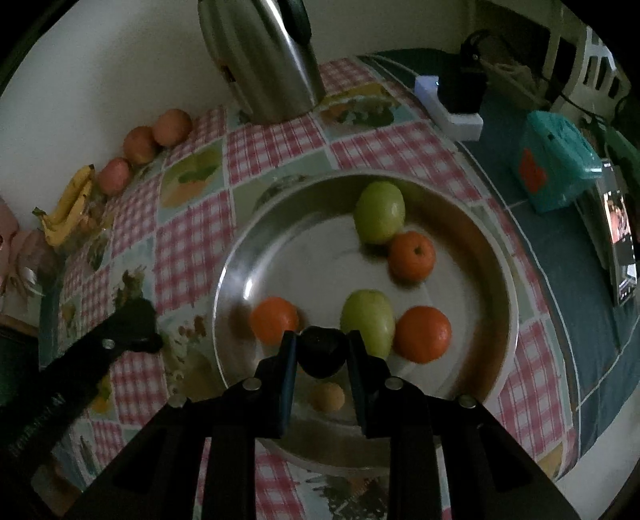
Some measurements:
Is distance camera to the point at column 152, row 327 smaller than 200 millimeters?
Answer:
yes
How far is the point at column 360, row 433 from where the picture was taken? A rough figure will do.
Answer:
155 millimeters
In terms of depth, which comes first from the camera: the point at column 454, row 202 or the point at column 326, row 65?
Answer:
the point at column 454, row 202
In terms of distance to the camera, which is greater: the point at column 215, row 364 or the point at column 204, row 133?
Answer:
the point at column 204, row 133
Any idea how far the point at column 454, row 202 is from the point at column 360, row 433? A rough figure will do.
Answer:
191 millimeters
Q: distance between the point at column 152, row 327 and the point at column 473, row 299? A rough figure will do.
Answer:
216 millimeters
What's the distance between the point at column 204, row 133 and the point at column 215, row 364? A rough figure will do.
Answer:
363 millimeters
